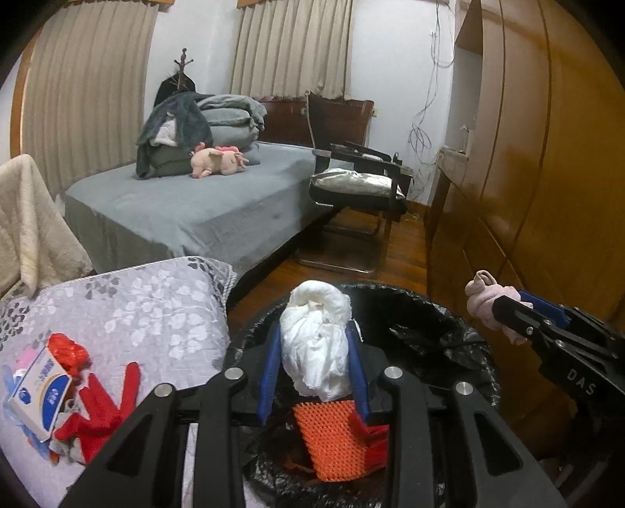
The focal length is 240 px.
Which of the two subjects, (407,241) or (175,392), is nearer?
(175,392)

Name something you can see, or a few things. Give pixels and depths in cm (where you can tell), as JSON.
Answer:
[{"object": "crumpled white wad", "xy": [316, 342], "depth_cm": 10.8}, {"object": "red glove", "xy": [105, 411]}, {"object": "wooden wardrobe", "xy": [546, 177]}, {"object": "black-lined trash bin", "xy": [441, 332], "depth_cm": 32.3}, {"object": "pink plush toy", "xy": [217, 160], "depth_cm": 108.3}, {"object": "black chair", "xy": [355, 199], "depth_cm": 108.8}]

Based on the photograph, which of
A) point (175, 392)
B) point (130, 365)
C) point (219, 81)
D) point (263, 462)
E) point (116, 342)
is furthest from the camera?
point (219, 81)

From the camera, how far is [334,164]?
1.508m

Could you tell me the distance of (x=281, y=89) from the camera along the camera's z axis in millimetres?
2025

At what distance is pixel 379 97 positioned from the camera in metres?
1.809

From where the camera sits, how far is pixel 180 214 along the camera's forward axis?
659mm

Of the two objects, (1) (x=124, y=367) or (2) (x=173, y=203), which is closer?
(1) (x=124, y=367)

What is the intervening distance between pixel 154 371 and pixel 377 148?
2.412 m

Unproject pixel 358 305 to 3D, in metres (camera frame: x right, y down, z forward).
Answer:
(0.073, 0.063, 0.373)

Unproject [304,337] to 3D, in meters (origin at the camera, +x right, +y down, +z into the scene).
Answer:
(-0.004, 0.034, 0.110)

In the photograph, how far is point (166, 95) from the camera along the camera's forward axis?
70.08 inches

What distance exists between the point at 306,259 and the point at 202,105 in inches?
46.08

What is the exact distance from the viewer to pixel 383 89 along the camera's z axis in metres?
1.754

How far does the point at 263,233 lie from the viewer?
3.329 ft

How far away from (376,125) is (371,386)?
2.432 metres

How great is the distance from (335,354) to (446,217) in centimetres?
138.6

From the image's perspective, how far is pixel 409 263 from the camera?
1.471 metres
